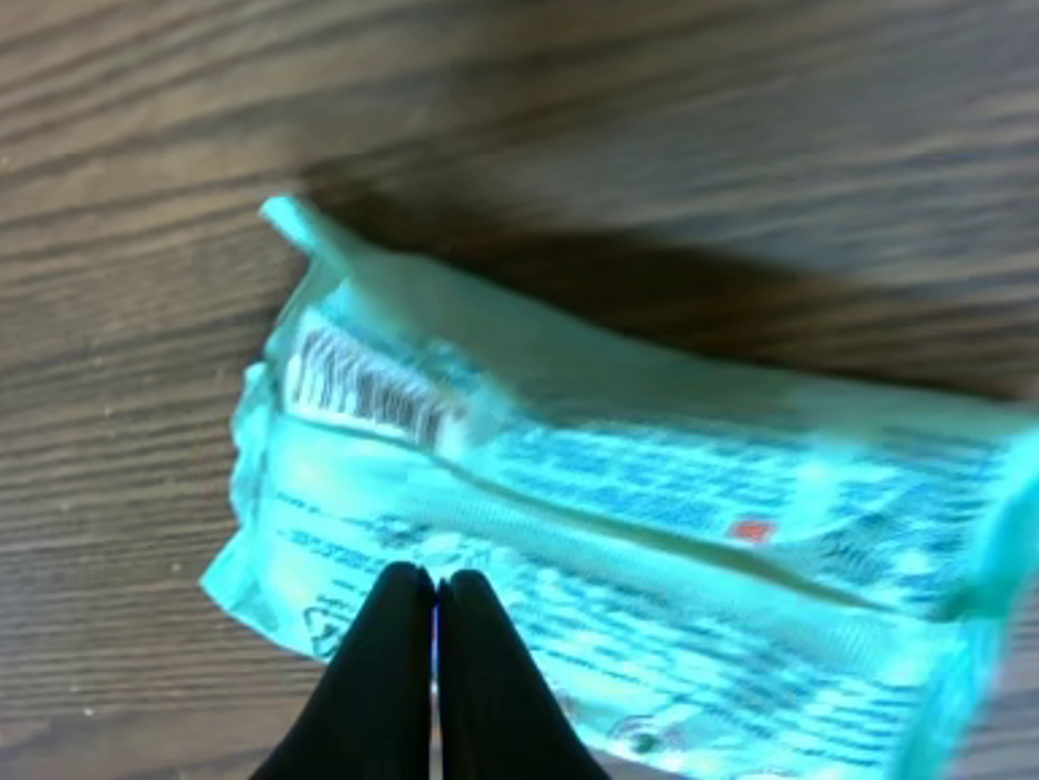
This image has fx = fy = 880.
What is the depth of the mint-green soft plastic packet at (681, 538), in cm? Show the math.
True size ~ 12.4 cm
Opposite edges: (236, 419), (1005, 625)
Size in the image = sqrt((1005 - 236)**2 + (625 - 419)**2) = 796 px
Depth = focal length * true size / size in the image = 880 * 12.4 / 796 = 13.7 cm
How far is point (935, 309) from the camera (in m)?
0.132
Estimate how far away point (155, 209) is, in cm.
15.3
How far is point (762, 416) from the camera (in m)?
0.129
